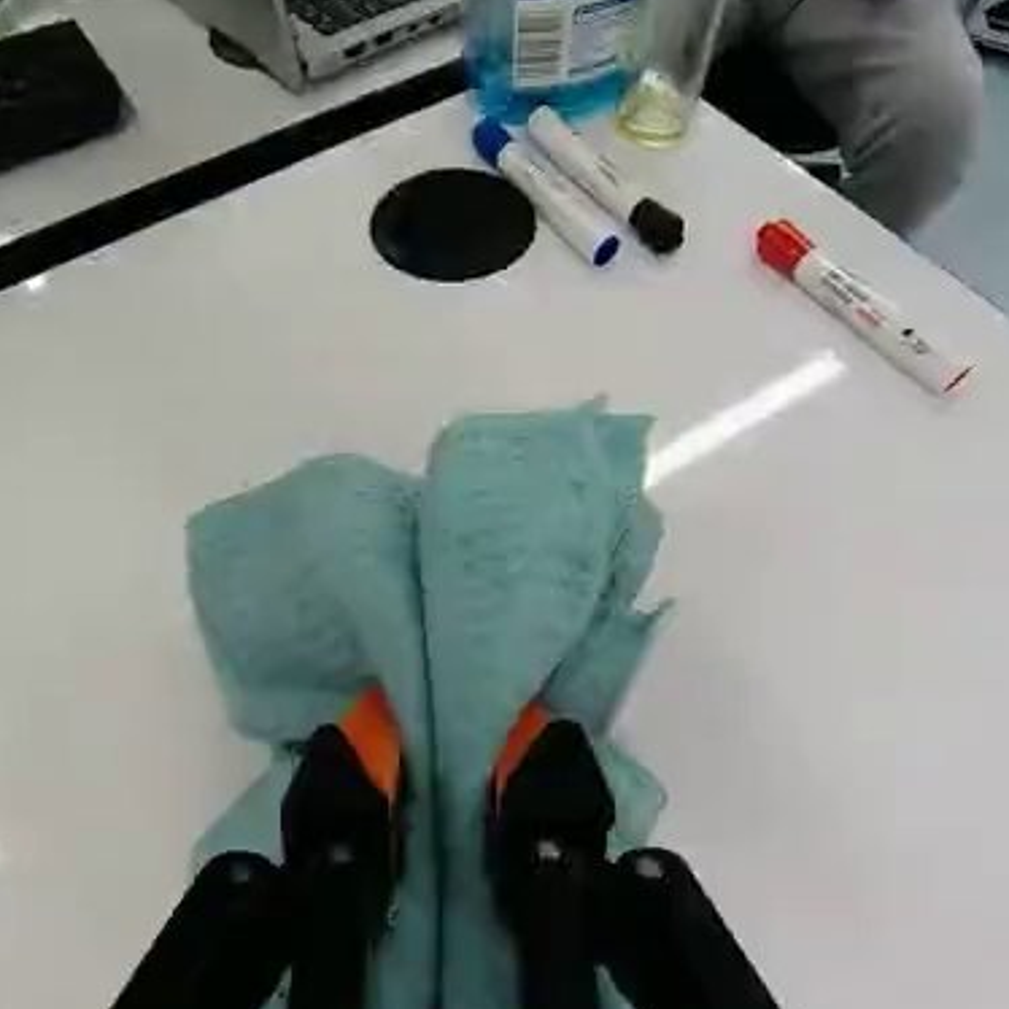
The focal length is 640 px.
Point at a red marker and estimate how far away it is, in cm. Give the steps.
Location: (843, 295)
Opposite edges: (762, 230), (956, 385)
Span in pixels = √((956 − 762)² + (385 − 230)²) = 248 px
True span ≈ 12.0 cm
Distance from the camera = focal length × true span ÷ span in pixels = 640 × 12.0 ÷ 248 = 31.0 cm
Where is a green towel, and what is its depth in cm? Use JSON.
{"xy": [470, 586], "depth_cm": 13.0}
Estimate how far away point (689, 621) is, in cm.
25.5
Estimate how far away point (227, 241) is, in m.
0.351
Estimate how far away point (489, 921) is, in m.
0.118
